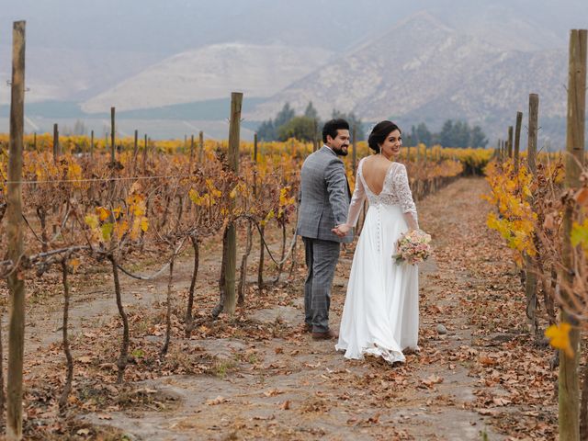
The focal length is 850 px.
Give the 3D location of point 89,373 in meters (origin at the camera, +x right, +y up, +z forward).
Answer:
(-1.42, -1.06, 5.91)

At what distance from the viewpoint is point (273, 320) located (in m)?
8.30

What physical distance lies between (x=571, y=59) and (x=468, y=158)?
59126mm

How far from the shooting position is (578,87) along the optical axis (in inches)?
170

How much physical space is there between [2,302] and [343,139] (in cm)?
432

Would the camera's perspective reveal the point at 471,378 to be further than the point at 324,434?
Yes

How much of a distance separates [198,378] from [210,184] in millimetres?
2247

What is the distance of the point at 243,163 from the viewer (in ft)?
55.3

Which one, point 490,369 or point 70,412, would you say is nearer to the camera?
point 70,412

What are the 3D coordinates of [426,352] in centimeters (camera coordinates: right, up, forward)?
(108, -107, 691)

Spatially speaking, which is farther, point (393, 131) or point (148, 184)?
point (148, 184)

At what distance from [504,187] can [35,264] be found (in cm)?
664

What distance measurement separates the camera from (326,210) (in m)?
7.19

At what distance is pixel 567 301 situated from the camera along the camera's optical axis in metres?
4.71

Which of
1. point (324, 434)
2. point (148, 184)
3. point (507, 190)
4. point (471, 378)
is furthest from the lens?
point (148, 184)

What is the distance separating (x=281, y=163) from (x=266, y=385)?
43.5 ft

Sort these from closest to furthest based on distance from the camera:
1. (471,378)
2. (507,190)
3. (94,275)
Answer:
1. (471,378)
2. (507,190)
3. (94,275)

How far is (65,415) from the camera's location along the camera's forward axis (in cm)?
484

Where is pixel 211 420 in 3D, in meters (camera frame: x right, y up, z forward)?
(-0.48, -1.17, 4.99)

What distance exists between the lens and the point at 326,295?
725 cm

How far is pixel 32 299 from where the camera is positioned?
9.63 metres

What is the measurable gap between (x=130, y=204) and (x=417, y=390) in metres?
2.31

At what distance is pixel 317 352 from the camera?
6.98m
